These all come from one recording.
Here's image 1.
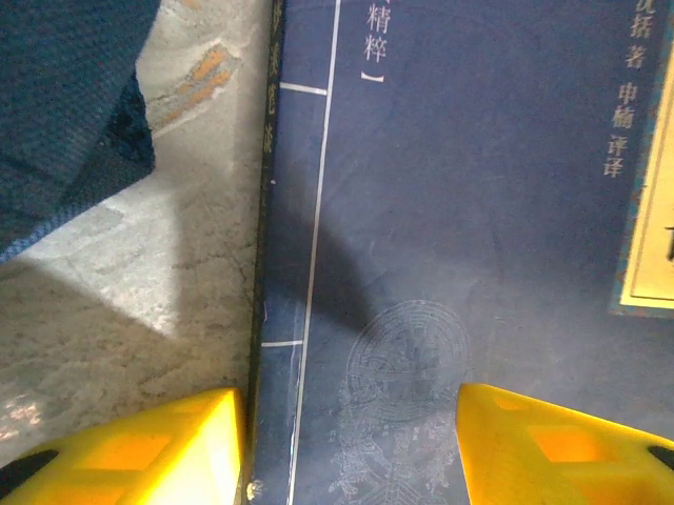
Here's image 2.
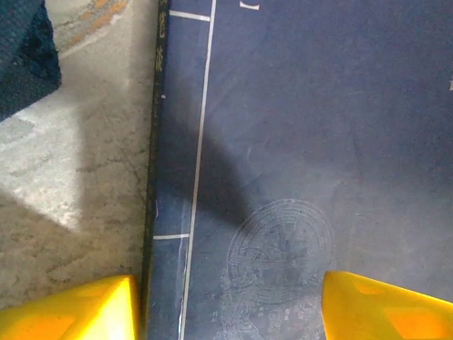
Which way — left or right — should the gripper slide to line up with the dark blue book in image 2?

right

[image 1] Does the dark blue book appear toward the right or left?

right

